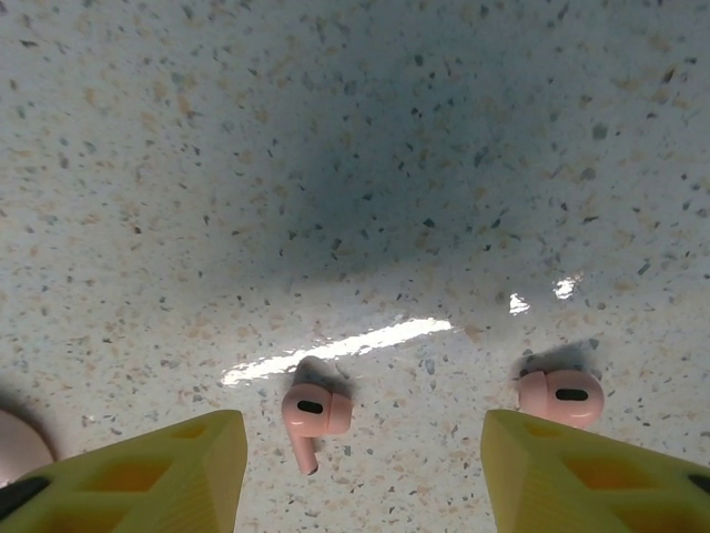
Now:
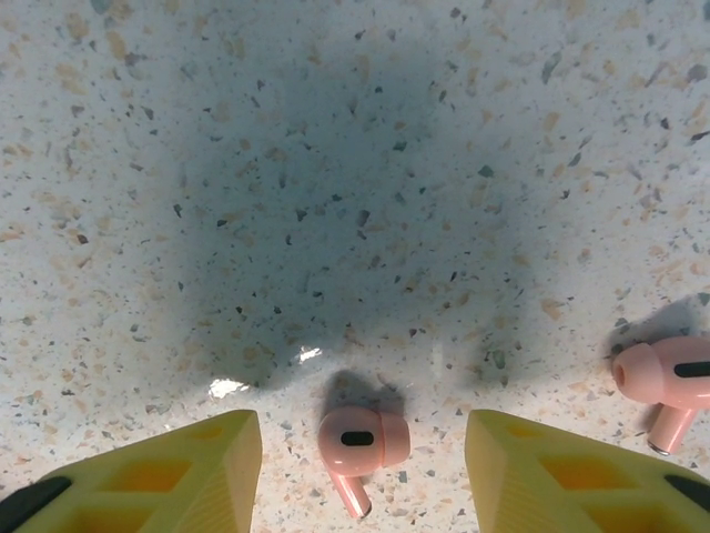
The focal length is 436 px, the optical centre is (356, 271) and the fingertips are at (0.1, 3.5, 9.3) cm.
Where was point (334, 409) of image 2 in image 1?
[299, 384]
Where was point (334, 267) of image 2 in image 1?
[311, 276]
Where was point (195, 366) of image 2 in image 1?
[202, 336]
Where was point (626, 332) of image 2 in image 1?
[531, 361]
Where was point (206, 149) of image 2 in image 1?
[232, 180]
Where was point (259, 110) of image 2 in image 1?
[271, 159]
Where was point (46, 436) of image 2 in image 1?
[86, 372]
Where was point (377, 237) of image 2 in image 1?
[345, 259]
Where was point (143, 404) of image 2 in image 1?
[159, 358]
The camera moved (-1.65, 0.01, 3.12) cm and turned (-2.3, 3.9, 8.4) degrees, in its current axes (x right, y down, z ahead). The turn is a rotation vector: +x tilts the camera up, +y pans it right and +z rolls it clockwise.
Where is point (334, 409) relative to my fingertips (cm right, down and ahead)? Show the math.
Same point in image 1: (299, 384)
Lens distortion: small
Without the rotation = (299, 384) rotated by (2.3, -3.9, -8.4) degrees = (285, 376)
Shift in x = 285 - 334 = -49 px
Pixels from centre = 285 - 356 = -71 px
Depth = (focal length * move right - pixels from centre * move ahead) / shift = (436 * (-1.65) - (-71) * 3.12) / (-49) = (-719.4 - (-221.52)) / (-49) = -497.88 / (-49) = 10.2 cm
Right of the camera = (x - centre x) * depth / focal length = (334 - 356) * 10.2 / 436 = -0.5 cm
Down from the camera = (y - centre y) * depth / focal length = (409 - 271) * 10.2 / 436 = 3.2 cm
From the fingertips = (right, down, depth) - fingertips = (-0.5, 3.2, 10.2) - (0.1, 3.5, 9.3) = (-0.6, -0.3, 0.9) cm
Between the fingers? maybe
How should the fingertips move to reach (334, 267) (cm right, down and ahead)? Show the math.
Same point in image 1: (311, 276)
Lens distortion: small
Without the rotation = (311, 276) rotated by (2.3, -3.9, -8.4) degrees = (281, 267)
Shift in x = 281 - 334 = -53 px
Pixels from centre = 281 - 356 = -75 px
Depth = (focal length * move right - pixels from centre * move ahead) / shift = (436 * (-1.65) - (-75) * 3.12) / (-53) = (-719.4 - (-234)) / (-53) = -485.4 / (-53) = 9.2 cm
Right of the camera = (x - centre x) * depth / focal length = (334 - 356) * 9.2 / 436 = -0.5 cm
Down from the camera = (y - centre y) * depth / focal length = (267 - 271) * 9.2 / 436 = -0.1 cm
From the fingertips = (right, down, depth) - fingertips = (-0.5, -0.1, 9.2) - (0.1, 3.5, 9.3) = (-0.6, -3.6, -0.1) cm
Between the fingers? no
